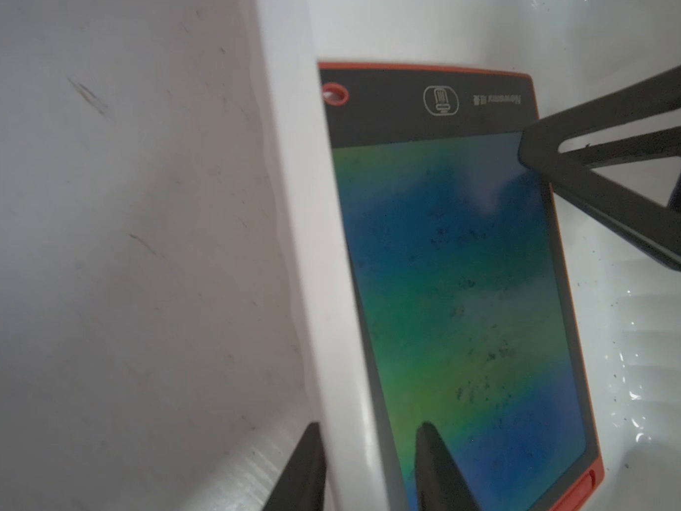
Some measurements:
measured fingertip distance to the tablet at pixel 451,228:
0.08 metres
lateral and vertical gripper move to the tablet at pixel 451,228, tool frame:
0.04 metres to the right; 0.04 metres up
